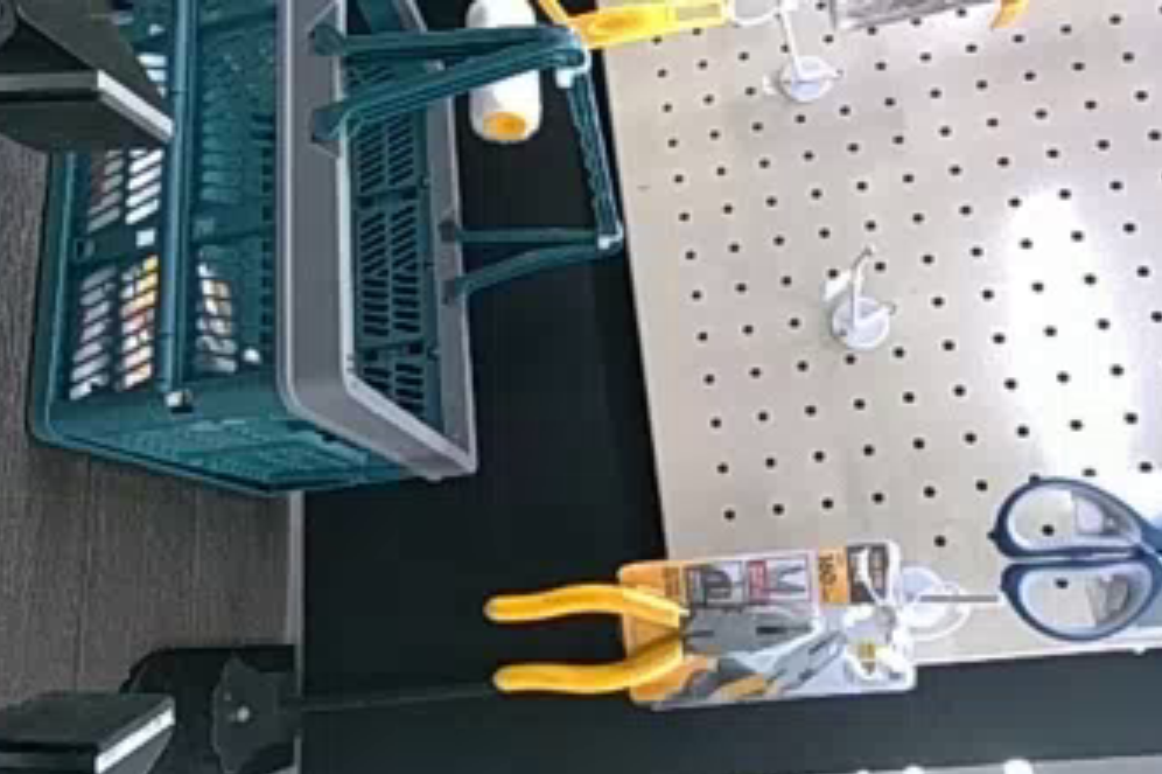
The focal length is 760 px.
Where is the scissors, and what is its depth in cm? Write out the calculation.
Position in the image: (1146, 555)
Edges: (1104, 636), (1137, 515)
Span in the image = sqrt((1137 - 1104)^2 + (636 - 515)^2) = 125 px
Physical span: about 5.7 cm
Distance = focal length * physical span / span in the image = 760 * 5.7 / 125 = 34.7 cm
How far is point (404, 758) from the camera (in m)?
0.507
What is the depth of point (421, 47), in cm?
33.8
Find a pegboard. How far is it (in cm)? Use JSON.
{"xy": [1037, 152], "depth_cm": 47.9}
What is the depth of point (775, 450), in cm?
46.9
